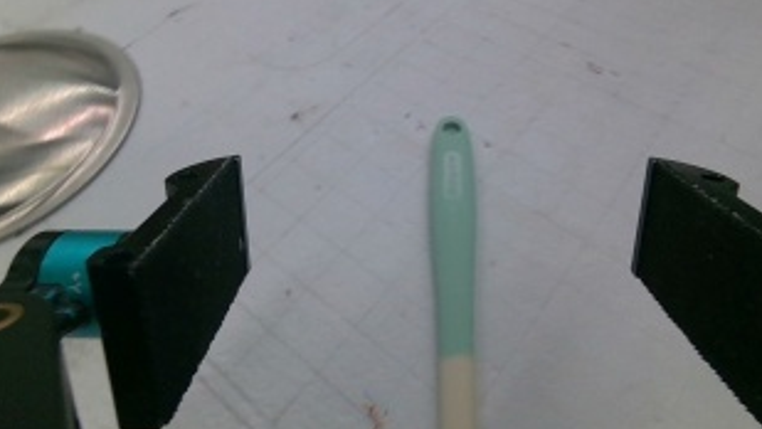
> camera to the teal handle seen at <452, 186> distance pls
around 22.1 centimeters
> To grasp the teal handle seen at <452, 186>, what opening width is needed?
around 1.6 centimeters
